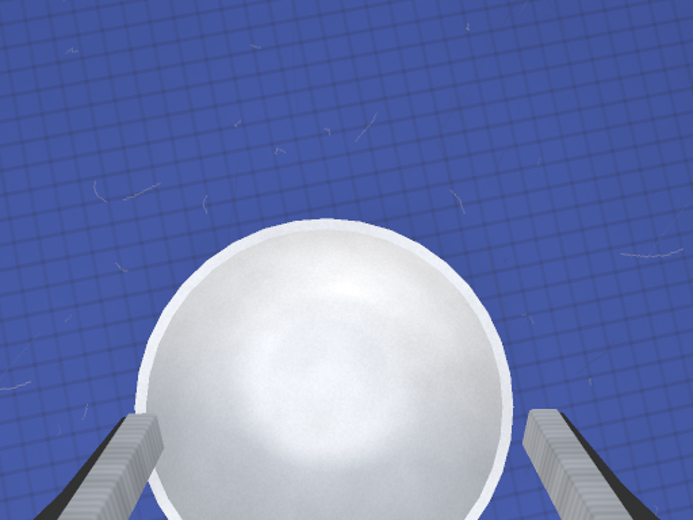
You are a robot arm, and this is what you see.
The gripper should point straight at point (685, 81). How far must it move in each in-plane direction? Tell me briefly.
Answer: About 12.8 cm to the right and 8.4 cm up.
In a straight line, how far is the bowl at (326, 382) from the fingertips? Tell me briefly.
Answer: Looks like 3.5 cm.
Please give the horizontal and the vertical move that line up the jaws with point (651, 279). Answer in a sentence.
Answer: Go 11.3 cm to the right and 1.8 cm up.
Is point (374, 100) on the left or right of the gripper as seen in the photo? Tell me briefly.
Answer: Right.
